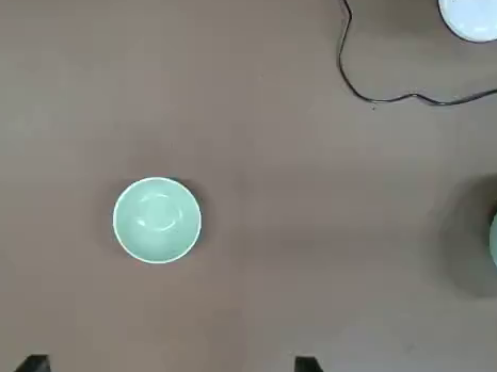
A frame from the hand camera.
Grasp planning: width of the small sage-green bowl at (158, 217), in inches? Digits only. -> 4.9
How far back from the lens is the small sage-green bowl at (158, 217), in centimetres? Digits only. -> 59.9
